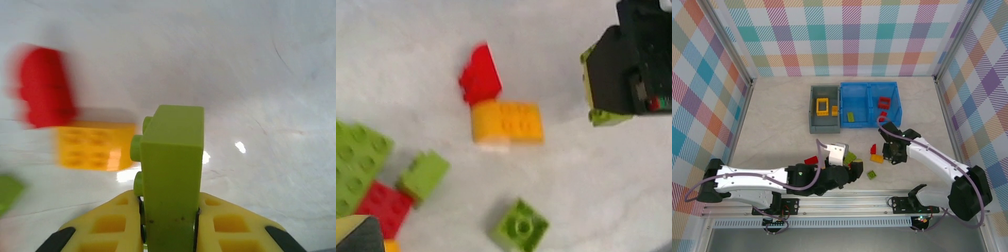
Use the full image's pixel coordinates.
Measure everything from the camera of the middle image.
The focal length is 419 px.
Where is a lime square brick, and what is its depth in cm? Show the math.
Pixel: (519, 228)
Endpoints: (503, 250), (536, 210)
Size in pixels = √((536 - 503)² + (250 - 210)²) = 52 px
Actual size ≈ 3.7 cm
Depth = focal length × actual size / size in pixels = 419 × 3.7 / 52 = 29.8 cm
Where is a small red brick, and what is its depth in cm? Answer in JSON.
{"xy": [382, 206], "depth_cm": 27.6}
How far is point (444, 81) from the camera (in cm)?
36.1
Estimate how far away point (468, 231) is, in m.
0.31
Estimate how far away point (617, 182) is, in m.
0.39
